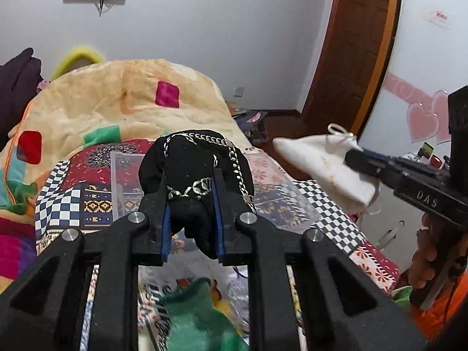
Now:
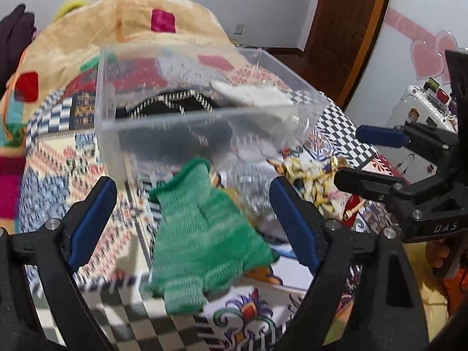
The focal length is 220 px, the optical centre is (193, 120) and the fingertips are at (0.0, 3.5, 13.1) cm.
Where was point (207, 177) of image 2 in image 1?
[208, 295]
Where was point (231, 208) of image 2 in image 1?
[226, 324]
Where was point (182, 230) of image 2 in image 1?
[189, 338]
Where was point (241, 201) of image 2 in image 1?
[233, 314]
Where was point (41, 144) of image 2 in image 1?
[54, 238]
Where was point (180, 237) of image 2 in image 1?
[188, 342]
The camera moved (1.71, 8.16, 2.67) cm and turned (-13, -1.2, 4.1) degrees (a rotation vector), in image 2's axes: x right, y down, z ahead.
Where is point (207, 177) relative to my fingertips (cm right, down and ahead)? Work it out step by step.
Match in image 1: (208, 295)
Lens distortion: too large to triangulate
Depth ≈ 15.7 cm
Right of the camera = (x - centre x) * depth / focal length = (207 - 193) * 15.7 / 220 = 1.0 cm
Down from the camera = (y - centre y) * depth / focal length = (177 - 120) * 15.7 / 220 = 4.1 cm
From the fingertips = (right, down, depth) - fingertips = (1.0, 4.1, 15.7) - (0.0, 3.5, 13.1) = (1.0, 0.6, 2.6) cm
Between the fingers? no
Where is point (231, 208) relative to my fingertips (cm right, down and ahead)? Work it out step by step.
Match in image 1: (226, 324)
Lens distortion: too large to triangulate
Depth ≈ 12.8 cm
Right of the camera ≈ 2.4 cm
Down from the camera ≈ 5.5 cm
From the fingertips = (right, down, depth) - fingertips = (2.4, 5.5, 12.8) - (0.0, 3.5, 13.1) = (2.4, 2.0, -0.3) cm
Between the fingers? no
